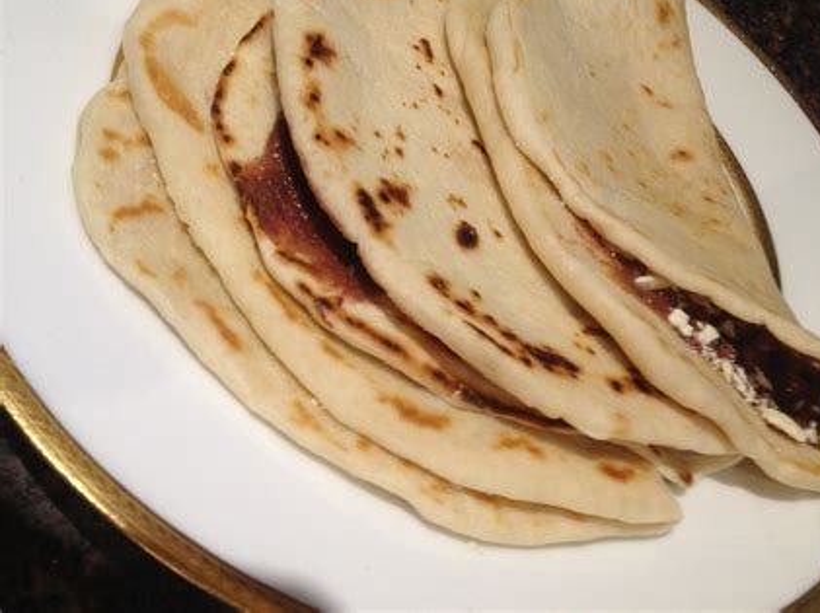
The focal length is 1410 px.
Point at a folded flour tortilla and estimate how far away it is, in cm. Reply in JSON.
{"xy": [244, 357], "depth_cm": 32.6}
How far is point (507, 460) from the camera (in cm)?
32.8
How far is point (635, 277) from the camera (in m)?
0.346
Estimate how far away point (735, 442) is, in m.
0.328
